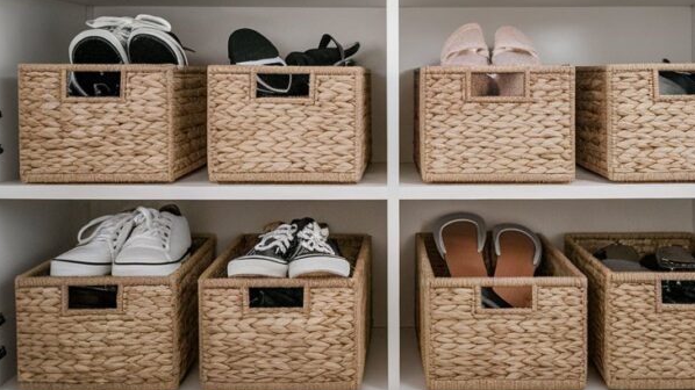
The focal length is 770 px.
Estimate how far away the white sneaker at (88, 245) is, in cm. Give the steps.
Edges: (131, 211), (71, 276)
Real size across the line of sight ~ 19.2 cm
Size in pixels = sqrt((131 - 71)**2 + (276 - 211)**2) = 88 px
Distance from the camera = focal length * real size / size in pixels = 770 * 19.2 / 88 = 168.0 cm
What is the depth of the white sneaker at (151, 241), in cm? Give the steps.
Edges: (118, 250), (191, 249)
Real size across the line of sight ~ 16.0 cm
Size in pixels = sqrt((191 - 118)**2 + (250 - 249)**2) = 73 px
Distance from the camera = focal length * real size / size in pixels = 770 * 16.0 / 73 = 168.8 cm
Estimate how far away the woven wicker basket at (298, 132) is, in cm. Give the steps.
Edges: (206, 124), (370, 124)
Real size across the line of sight ~ 34.4 cm
Size in pixels = 370 - 206 = 164 px
Distance from the camera = focal length * real size / size in pixels = 770 * 34.4 / 164 = 161.5 cm
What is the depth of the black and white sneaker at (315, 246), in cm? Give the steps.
Edges: (288, 265), (350, 265)
Real size across the line of sight ~ 13.1 cm
Size in pixels = 350 - 288 = 62 px
Distance from the camera = focal length * real size / size in pixels = 770 * 13.1 / 62 = 162.7 cm
